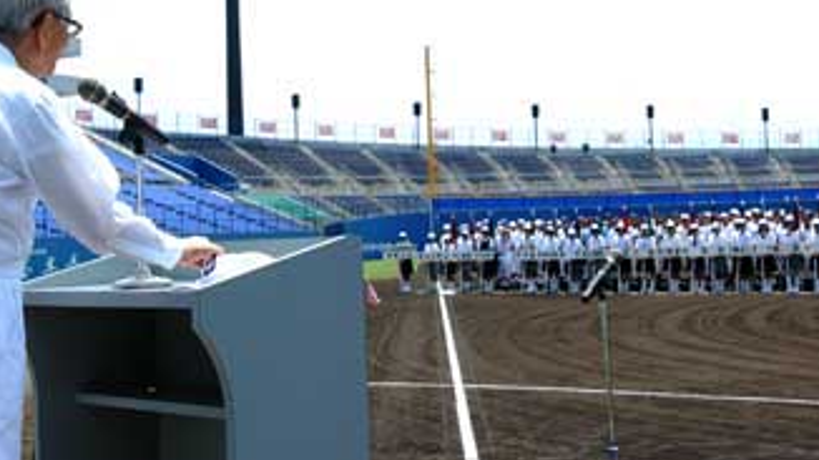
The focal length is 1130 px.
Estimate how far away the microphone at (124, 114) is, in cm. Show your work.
Opposite edges: (78, 81), (168, 144)
Actual size across the line of sight ~ 33.5 cm
Apparent size = sqrt((168 - 78)**2 + (144 - 81)**2) = 110 px
Depth = focal length * actual size / apparent size = 1130 * 33.5 / 110 = 344.1 cm
